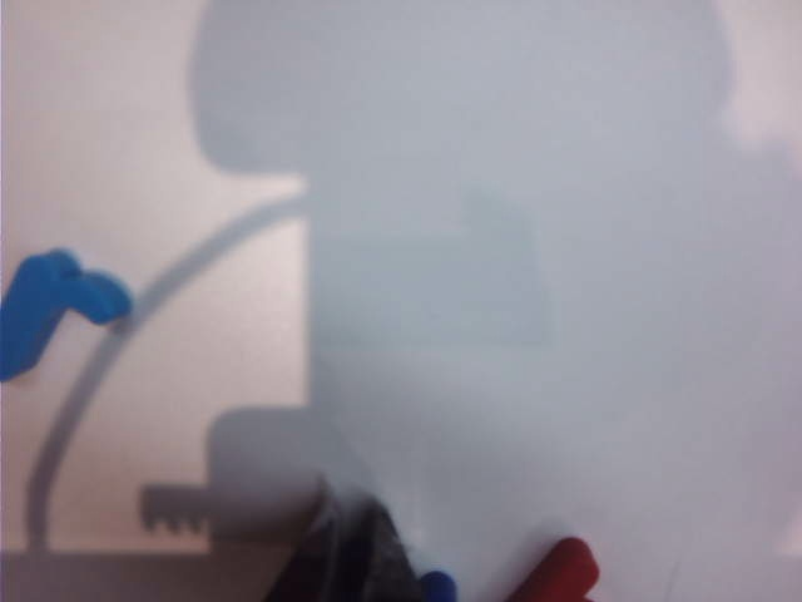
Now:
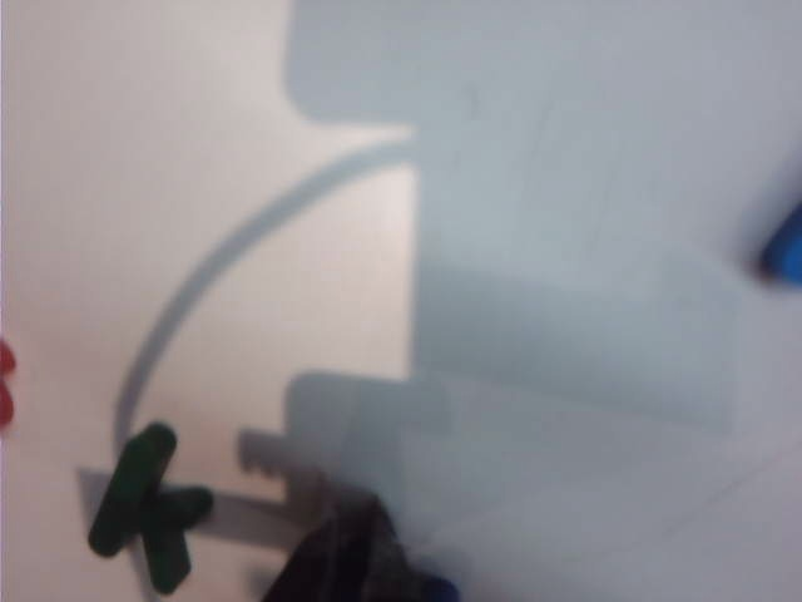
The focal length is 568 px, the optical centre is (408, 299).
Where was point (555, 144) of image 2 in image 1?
out of view
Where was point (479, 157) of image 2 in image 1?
out of view
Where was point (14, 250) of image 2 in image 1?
out of view
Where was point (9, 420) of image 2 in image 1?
out of view
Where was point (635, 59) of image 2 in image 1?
out of view
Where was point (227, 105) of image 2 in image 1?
out of view
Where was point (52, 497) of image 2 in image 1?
out of view
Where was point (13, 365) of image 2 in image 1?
out of view
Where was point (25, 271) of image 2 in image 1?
out of view
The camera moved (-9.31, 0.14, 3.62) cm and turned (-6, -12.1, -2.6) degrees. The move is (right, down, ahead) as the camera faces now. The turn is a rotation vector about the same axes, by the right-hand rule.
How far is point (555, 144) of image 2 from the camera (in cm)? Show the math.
Same point in image 1: out of view, so can't triangulate
Estimated depth ≈ 7.5 cm
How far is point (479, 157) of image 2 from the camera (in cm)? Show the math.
Same point in image 1: out of view, so can't triangulate
Estimated depth ≈ 7.8 cm
